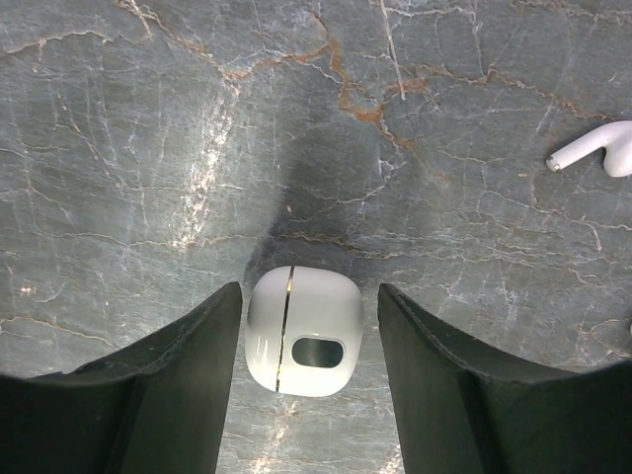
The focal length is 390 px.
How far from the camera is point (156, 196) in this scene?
150 millimetres

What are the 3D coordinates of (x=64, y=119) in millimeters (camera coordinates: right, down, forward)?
(-92, -44, 142)

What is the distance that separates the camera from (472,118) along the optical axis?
0.440ft

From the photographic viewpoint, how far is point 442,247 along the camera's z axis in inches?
5.94

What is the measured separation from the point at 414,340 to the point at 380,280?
6.2cm

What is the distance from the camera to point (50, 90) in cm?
13.8

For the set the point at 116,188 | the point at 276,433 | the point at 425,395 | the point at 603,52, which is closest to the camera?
the point at 425,395

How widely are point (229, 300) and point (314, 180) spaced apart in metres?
0.053

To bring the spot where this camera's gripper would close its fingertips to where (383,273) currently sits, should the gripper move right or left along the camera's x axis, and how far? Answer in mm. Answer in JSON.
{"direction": "right", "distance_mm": 30}

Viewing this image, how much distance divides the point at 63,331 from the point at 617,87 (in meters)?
0.239

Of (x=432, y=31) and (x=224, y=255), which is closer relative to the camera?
(x=432, y=31)

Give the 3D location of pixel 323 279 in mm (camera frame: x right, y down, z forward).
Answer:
(3, 16, 143)

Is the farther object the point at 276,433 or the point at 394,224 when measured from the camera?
the point at 276,433

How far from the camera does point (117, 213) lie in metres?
0.153

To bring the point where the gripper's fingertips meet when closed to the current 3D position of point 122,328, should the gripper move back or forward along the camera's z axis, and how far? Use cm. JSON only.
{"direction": "forward", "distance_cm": 2.2}

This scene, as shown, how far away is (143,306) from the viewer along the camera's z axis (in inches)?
6.57

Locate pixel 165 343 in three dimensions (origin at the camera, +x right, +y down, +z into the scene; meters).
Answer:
(-0.034, 0.024, 0.089)

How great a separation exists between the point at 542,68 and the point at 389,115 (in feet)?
0.172

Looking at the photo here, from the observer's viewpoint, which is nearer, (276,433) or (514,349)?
(514,349)

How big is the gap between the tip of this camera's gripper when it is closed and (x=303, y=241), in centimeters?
2.0

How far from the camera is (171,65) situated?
0.438ft

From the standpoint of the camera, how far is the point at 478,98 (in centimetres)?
13.2

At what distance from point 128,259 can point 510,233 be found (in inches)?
6.03

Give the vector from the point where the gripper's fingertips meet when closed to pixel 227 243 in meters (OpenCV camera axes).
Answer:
(-0.033, -0.018, 0.006)

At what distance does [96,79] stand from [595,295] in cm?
20.8

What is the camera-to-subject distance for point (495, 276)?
0.504ft

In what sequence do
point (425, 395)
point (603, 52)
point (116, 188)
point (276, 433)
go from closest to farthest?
point (425, 395) → point (603, 52) → point (116, 188) → point (276, 433)
